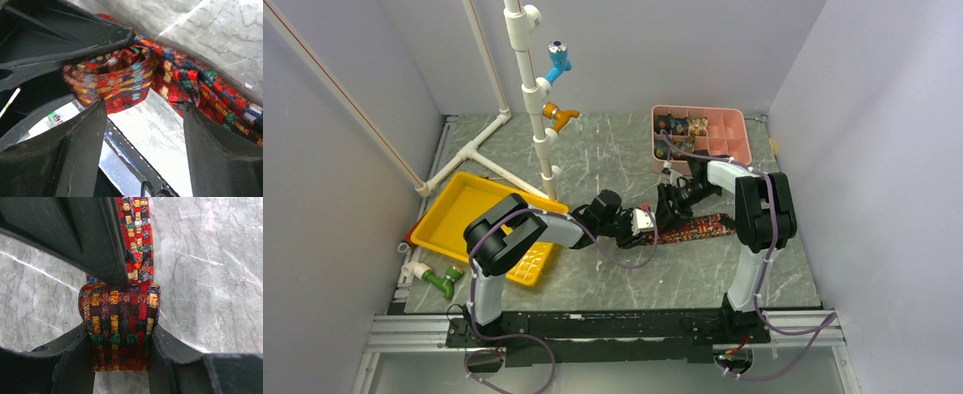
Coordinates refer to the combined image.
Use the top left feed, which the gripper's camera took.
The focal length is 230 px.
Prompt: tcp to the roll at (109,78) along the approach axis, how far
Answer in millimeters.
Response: 7 mm.

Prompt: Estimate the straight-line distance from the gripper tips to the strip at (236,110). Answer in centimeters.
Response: 5.7 cm.

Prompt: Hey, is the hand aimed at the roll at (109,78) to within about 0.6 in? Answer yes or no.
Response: No.

